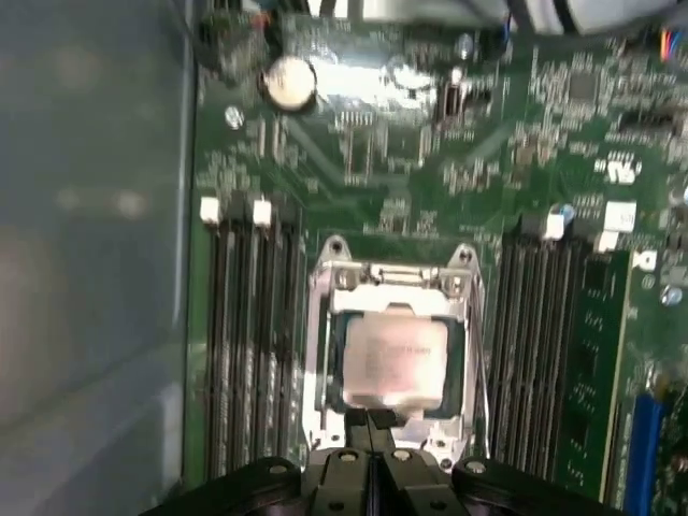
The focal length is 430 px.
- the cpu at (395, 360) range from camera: 182 millimetres
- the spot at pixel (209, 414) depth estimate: 189 millimetres
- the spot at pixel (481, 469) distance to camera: 109 millimetres
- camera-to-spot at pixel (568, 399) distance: 185 millimetres
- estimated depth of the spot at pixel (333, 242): 185 millimetres
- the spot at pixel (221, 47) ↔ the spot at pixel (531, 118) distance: 136 millimetres
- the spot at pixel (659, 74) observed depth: 181 millimetres
